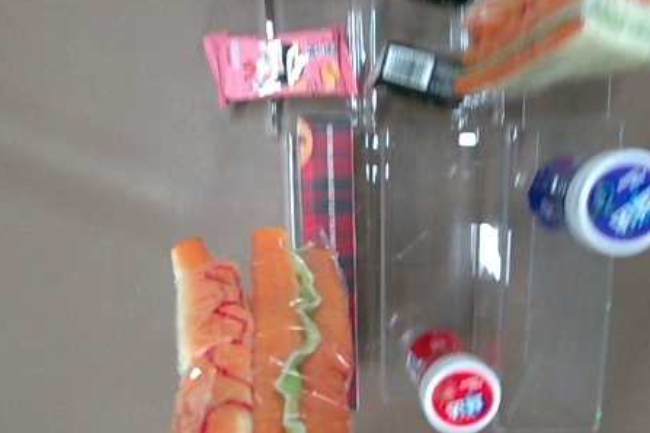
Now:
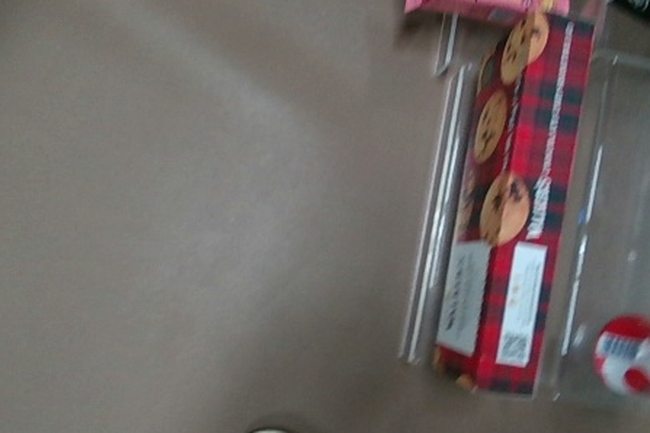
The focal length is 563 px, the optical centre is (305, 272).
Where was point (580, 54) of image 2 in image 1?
[342, 149]
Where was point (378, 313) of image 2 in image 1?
hidden
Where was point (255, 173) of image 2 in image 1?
[146, 250]
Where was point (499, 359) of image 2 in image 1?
hidden
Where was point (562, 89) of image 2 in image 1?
[332, 180]
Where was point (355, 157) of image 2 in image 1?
[221, 221]
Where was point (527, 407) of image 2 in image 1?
[400, 384]
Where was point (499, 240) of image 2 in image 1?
hidden
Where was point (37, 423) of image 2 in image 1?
out of view
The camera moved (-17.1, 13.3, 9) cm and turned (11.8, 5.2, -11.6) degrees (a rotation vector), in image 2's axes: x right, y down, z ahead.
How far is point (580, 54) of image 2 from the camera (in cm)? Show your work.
Match in image 1: (342, 149)
Lens distortion: small
Corrected for the turn = (342, 149) rotated by (-11.8, -5.2, 11.6) degrees = (303, 271)
Disparity in x = 303 − 580 = -277 px
Pixels from centre = 303 − 305 = -2 px
Depth = (focal length × move right − pixels from centre × move ahead) / disparity = (563 × (-17.1) − (-2) × 9) / (-277) = (-9627.3 − (-18)) / (-277) = -9609.3 / (-277) = 34.7 cm
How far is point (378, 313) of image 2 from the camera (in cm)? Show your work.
Match in image 1: hidden, so can't triangulate
Depth by eye ≈ 44.9 cm
